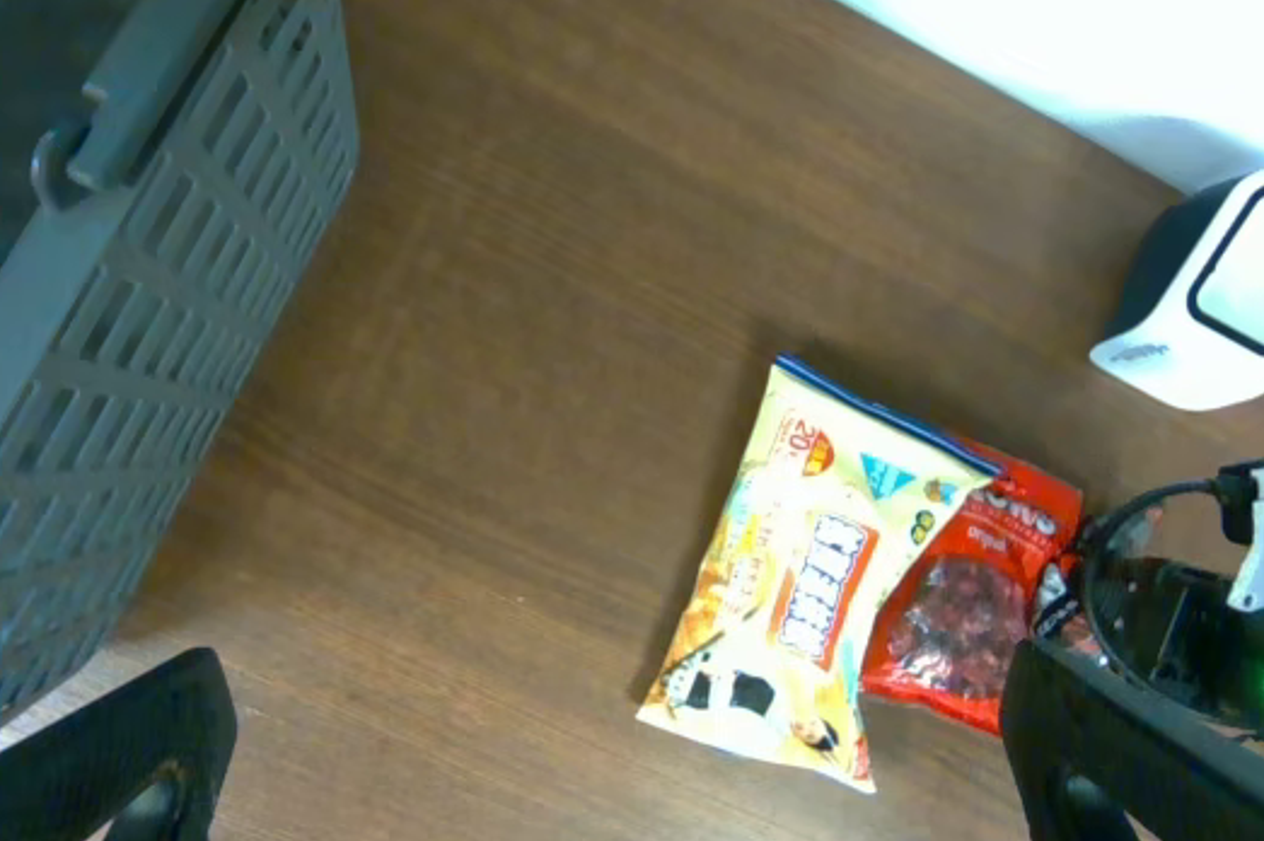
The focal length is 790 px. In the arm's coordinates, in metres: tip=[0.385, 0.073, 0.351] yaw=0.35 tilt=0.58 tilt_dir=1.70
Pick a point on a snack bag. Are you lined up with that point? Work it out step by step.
Snack bag: at (854, 482)
Going straight down, the gripper lands at: (533, 538)
Error right in the image ≈ 0.174 m
Error up in the image ≈ 0.033 m
Image right, in the arm's axes = (cos(yaw), sin(yaw)) = (cos(0.35), sin(0.35)) = (0.939, 0.343)
Image up, in the arm's axes = (-sin(yaw), cos(yaw)) = (-0.343, 0.939)
Move = error right × image right + error up × image up = 0.174 × (0.939, 0.343) + 0.033 × (-0.343, 0.939) = (0.152, 0.091) m
Goal = tip + move = (0.385, 0.073) + (0.152, 0.091) = (0.537, 0.164) m
Length of the move = √(0.152² + 0.091²) = 0.177 m
Lined up (within 0.02 m)? 0.177 ≥ 0.02, so no
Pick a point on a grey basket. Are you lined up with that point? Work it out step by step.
Grey basket: at (44, 455)
Going straight down, the gripper lands at: (533, 538)
Error right in the image ≈ -0.156 m
Error up in the image ≈ 0.034 m
Image right, in the arm's axes = (cos(yaw), sin(yaw)) = (cos(0.35), sin(0.35)) = (0.939, 0.343)
Image up, in the arm's axes = (-sin(yaw), cos(yaw)) = (-0.343, 0.939)
Move = error right × image right + error up × image up = -0.156 × (0.939, 0.343) + 0.034 × (-0.343, 0.939) = (-0.158, -0.022) m
Goal = tip + move = (0.385, 0.073) + (-0.158, -0.022) = (0.227, 0.051) m
Length of the move = √((-0.158)² + (-0.022)²) = 0.160 m
Lined up (within 0.02 m)? 0.160 ≥ 0.02, so no
